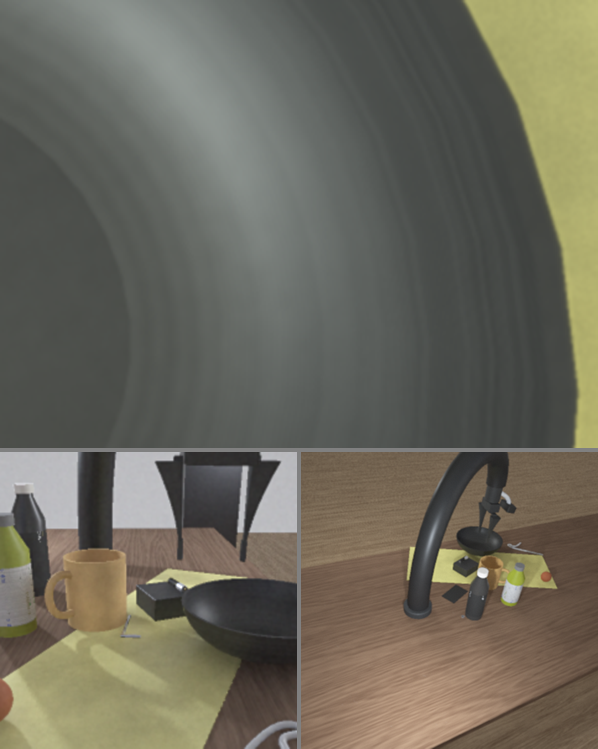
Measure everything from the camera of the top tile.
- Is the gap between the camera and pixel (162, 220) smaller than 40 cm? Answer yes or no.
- Yes
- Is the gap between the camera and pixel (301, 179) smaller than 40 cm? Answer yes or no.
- Yes
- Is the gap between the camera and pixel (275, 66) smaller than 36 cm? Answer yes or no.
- Yes
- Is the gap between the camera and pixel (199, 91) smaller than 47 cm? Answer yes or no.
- Yes
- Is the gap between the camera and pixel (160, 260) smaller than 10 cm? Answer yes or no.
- No
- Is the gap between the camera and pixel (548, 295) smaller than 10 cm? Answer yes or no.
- No
